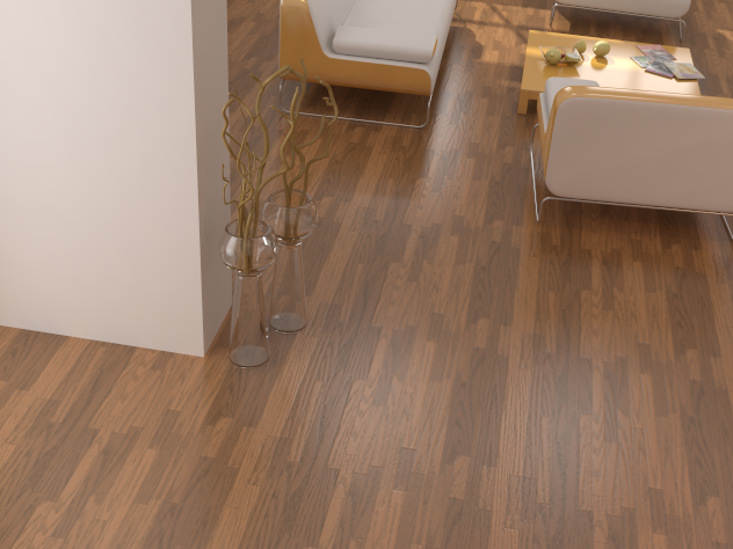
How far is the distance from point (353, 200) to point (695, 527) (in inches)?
88.2

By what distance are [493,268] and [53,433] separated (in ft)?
6.28

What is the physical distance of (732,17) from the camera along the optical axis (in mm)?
7394

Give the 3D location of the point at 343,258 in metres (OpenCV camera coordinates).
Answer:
(-0.10, -0.07, 4.35)

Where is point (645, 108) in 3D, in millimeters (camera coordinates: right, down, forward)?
(1174, -701, 4291)

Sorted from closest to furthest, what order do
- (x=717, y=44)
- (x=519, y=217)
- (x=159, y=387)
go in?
(x=159, y=387)
(x=519, y=217)
(x=717, y=44)

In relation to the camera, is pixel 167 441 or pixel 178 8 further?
pixel 167 441

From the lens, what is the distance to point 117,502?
3129mm

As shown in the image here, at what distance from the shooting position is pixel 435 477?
3282mm

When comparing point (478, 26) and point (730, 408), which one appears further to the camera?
point (478, 26)

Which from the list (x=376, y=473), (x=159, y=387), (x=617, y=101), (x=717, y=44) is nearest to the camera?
(x=376, y=473)

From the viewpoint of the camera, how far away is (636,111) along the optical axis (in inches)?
169

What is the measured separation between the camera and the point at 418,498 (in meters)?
3.20

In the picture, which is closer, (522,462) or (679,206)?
(522,462)

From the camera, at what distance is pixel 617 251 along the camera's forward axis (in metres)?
4.52

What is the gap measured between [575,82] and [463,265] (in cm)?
129

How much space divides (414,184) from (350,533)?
2248mm

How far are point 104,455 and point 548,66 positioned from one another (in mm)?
3716

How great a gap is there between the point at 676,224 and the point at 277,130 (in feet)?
6.80

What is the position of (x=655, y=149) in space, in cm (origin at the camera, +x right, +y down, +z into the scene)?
(124, -54, 439)

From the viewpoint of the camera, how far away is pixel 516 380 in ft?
12.2

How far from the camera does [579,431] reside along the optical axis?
350 cm

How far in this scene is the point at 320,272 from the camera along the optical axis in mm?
4250
